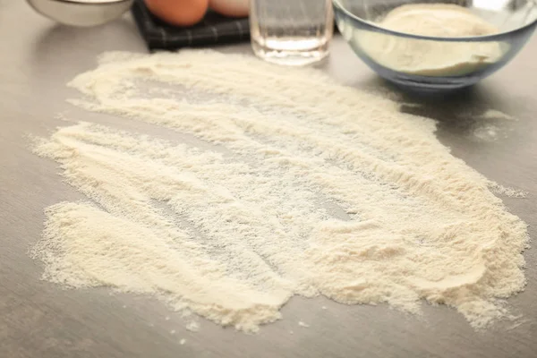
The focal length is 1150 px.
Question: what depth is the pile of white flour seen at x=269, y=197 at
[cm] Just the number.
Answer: 74.7

